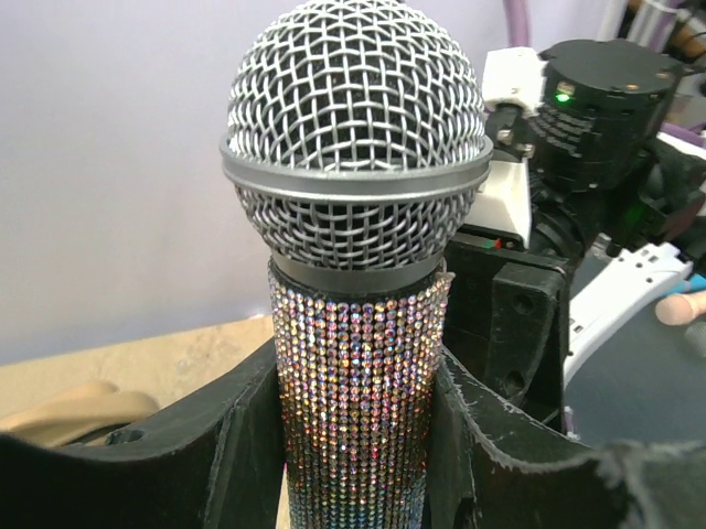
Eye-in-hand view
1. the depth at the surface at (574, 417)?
601 millimeters
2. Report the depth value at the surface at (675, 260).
447 millimeters
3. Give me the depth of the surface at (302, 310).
95 millimeters
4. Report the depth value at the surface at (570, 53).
213 millimeters
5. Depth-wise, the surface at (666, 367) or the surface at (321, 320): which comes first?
the surface at (321, 320)
